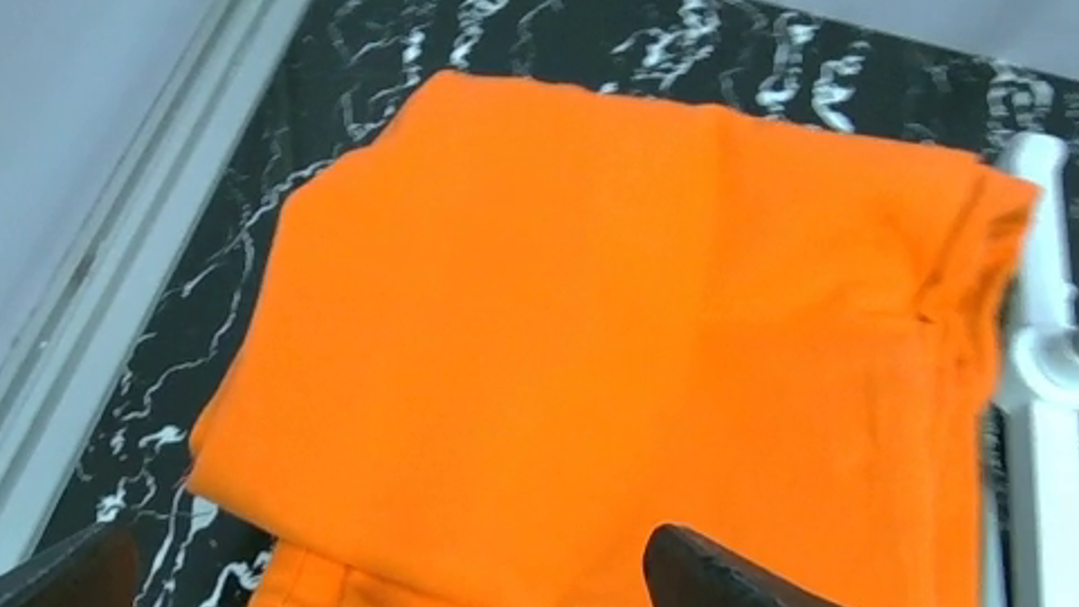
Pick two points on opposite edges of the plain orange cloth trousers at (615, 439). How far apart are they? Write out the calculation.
Physical span ≈ 28.3 cm
Edges: (230, 368), (979, 507)
Apparent span = √((979 − 230)² + (507 − 368)²) = 762 px
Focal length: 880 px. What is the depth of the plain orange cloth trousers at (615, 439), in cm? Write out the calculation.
Depth = focal length × physical span / apparent span = 880 × 28.3 / 762 = 32.7 cm
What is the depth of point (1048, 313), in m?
0.51
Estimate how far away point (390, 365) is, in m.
0.34
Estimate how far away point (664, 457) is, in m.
0.33
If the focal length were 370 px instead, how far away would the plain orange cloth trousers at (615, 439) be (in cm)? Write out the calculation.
Depth = focal length × physical span / apparent span = 370 × 28.3 / 762 = 13.7 cm
